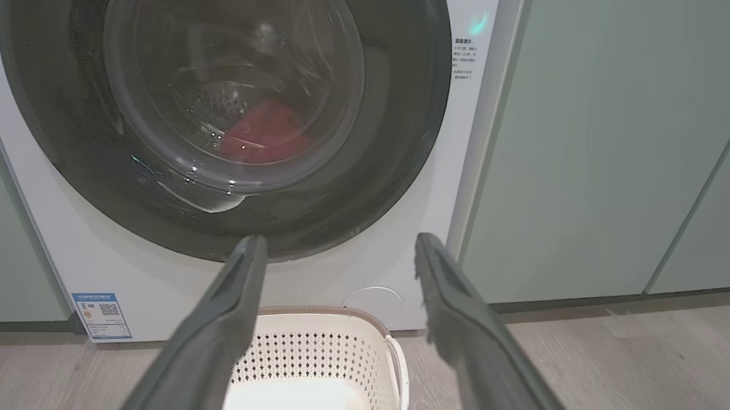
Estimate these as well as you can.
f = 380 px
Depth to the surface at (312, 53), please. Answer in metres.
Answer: 0.446 m
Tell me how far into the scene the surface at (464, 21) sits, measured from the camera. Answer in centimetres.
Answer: 43.7 cm
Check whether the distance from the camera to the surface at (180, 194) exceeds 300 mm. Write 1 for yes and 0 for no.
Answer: 1
